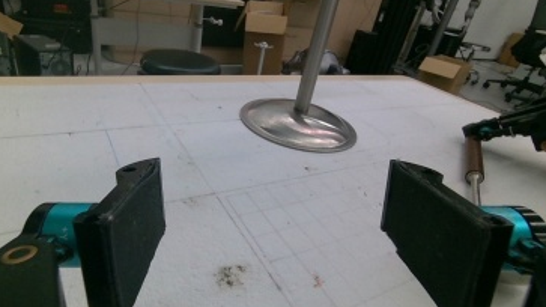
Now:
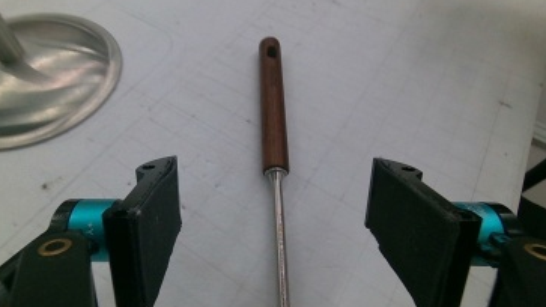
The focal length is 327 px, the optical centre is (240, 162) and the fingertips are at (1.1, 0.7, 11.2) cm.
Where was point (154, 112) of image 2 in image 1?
[377, 165]
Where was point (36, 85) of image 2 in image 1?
[299, 127]
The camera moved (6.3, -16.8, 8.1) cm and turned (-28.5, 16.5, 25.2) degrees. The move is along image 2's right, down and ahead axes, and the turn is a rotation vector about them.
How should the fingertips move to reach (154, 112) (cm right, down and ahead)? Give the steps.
Match in image 1: (377, 165)
Lens distortion: small
Corrected for the turn = (377, 165) rotated by (28.5, -16.5, -25.2) degrees = (239, -47)
Shift in y = -47 - 112 = -159 px
Pixels from centre = -47 - 162 = -209 px
Depth = (focal length * move down - pixels from centre * move ahead) / shift = (327 * (-16.8) - (-209) * 8.1) / (-159) = (-5493.6 - (-1692.9)) / (-159) = -3800.7 / (-159) = 23.9 cm
Right of the camera = (x - centre x) * depth / focal length = (154 - 240) * 23.9 / 327 = -6.3 cm
Down from the camera = (y - centre y) * depth / focal length = (112 - 162) * 23.9 / 327 = -3.7 cm
From the fingertips = (right, down, depth) - fingertips = (-6.3, -3.7, 23.9) - (1.1, 0.7, 11.2) = (-7.4, -4.4, 12.7) cm
Between the fingers? no
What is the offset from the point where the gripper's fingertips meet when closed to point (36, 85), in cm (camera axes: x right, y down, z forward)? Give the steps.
Match in image 1: (299, 127)
Lens distortion: small
Corrected for the turn = (299, 127) rotated by (28.5, -16.5, -25.2) degrees = (141, -64)
Shift in y = -64 - 85 = -149 px
Pixels from centre = -64 - 162 = -226 px
Depth = (focal length * move down - pixels from centre * move ahead) / shift = (327 * (-16.8) - (-226) * 8.1) / (-149) = (-5493.6 - (-1830.6)) / (-149) = -3663 / (-149) = 24.6 cm
Right of the camera ~ -15.5 cm
Down from the camera ~ -5.9 cm
From the fingertips = (right, down, depth) - fingertips = (-15.5, -5.9, 24.6) - (1.1, 0.7, 11.2) = (-16.6, -6.6, 13.4) cm
Between the fingers? no
